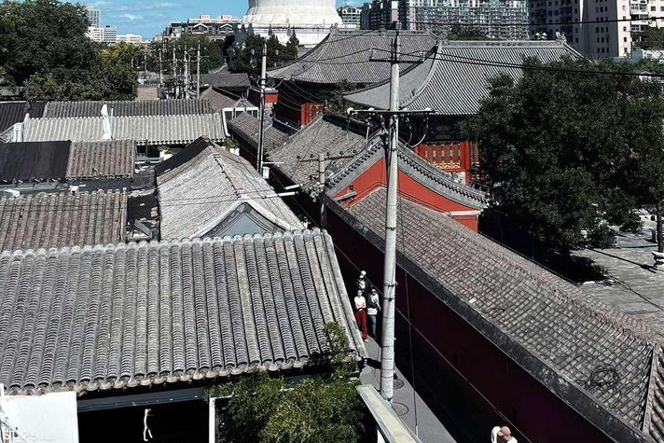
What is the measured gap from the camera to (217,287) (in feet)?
28.6

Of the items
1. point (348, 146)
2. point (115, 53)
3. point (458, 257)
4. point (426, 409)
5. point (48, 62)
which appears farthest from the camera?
point (115, 53)

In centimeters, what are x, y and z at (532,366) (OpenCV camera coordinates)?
(225, 164, 867)

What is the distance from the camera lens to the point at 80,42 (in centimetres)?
4920

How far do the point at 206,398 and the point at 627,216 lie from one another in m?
15.4

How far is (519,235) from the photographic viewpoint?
22520 millimetres

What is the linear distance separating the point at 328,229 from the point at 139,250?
30.3 ft

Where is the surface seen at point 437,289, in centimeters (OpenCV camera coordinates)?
(159, 102, 1155)

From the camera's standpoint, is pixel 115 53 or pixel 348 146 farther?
pixel 115 53

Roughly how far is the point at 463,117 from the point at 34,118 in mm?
15753

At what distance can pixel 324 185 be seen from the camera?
600 inches

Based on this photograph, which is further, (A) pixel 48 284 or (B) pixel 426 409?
(B) pixel 426 409

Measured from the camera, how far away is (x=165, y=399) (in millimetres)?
7705

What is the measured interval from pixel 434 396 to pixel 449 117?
17.8 meters

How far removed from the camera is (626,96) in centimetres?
2050

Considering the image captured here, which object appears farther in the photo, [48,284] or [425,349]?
[425,349]

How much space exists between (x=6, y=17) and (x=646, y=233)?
4070 centimetres

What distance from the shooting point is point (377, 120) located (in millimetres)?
9756

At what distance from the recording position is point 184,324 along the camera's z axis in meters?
8.19

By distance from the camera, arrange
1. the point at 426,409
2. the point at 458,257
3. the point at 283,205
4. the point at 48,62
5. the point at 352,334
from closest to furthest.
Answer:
the point at 352,334 → the point at 426,409 → the point at 458,257 → the point at 283,205 → the point at 48,62

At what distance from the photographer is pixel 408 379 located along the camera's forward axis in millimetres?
12135

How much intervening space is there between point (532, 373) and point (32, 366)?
5.30m

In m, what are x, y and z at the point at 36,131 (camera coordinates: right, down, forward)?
(-10.42, -3.16, 27.03)
